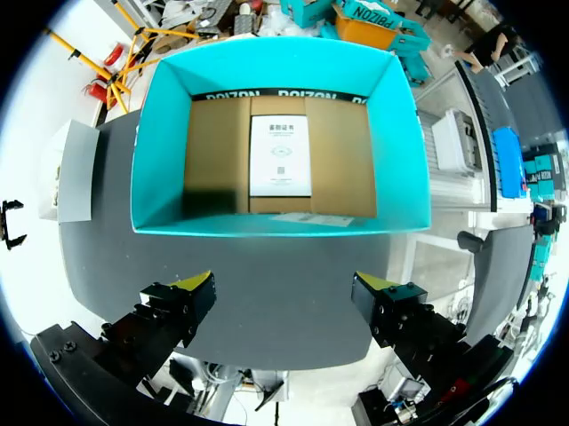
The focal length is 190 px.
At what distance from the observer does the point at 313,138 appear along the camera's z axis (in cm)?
34.4

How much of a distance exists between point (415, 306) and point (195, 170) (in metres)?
0.387

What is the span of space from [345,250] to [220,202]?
10.10 inches

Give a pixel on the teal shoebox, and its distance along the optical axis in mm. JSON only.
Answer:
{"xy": [152, 151], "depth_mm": 226}

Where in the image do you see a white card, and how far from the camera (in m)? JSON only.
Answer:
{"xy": [280, 155], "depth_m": 0.345}

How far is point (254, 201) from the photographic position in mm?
345

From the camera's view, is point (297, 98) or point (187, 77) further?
point (297, 98)

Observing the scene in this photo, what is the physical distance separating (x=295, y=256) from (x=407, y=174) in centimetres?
24.5

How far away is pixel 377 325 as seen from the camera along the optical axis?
0.248 ft

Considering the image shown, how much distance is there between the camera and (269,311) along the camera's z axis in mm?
351

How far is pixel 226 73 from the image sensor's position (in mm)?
259

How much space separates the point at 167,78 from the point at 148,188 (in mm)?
201

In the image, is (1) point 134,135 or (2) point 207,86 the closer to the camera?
(2) point 207,86

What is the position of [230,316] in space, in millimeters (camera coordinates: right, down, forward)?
(-121, 229, 350)

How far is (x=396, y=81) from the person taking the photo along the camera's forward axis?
8.63 inches

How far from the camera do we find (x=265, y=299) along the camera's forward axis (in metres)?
0.350

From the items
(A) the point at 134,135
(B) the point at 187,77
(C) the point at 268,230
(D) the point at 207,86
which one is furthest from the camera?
(A) the point at 134,135

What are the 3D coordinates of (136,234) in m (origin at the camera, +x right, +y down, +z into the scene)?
(-0.360, 0.057, 0.343)

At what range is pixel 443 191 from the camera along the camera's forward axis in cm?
101.9
